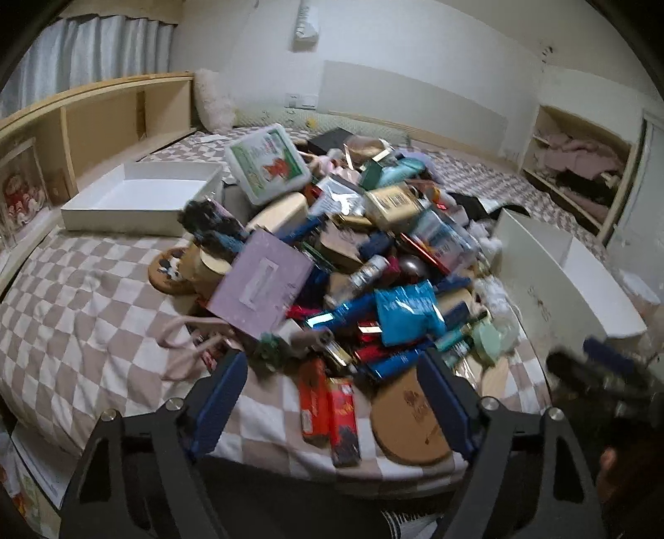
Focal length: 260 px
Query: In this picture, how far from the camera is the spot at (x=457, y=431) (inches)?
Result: It's about 2.6 inches away.
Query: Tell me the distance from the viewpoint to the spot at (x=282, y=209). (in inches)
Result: The camera is 11.8 inches from the spot at (x=282, y=209).
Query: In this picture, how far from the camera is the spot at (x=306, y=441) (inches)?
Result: 7.2 inches.
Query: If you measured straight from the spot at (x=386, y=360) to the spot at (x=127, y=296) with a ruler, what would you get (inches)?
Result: They're about 12.1 inches apart.
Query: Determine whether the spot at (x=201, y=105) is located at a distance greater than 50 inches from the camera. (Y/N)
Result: N.
